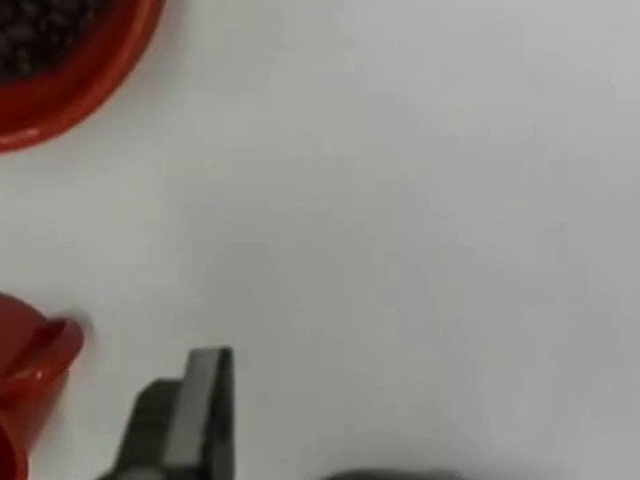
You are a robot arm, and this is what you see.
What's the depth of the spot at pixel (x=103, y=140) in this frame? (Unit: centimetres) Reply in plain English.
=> The spot at pixel (x=103, y=140) sits about 45.2 centimetres away.
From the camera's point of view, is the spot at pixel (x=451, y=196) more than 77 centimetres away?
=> Nope.
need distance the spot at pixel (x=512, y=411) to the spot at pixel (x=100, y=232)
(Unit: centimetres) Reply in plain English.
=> approx 22.3 centimetres
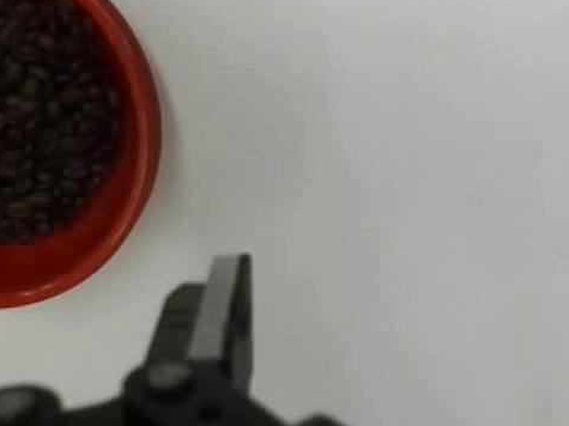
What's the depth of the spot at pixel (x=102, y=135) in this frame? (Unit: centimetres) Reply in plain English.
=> The spot at pixel (x=102, y=135) sits about 41.3 centimetres away.
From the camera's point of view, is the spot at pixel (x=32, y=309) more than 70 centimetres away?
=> Nope.
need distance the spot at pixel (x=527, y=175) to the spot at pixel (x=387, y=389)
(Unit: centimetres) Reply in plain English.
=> approx 14.2 centimetres
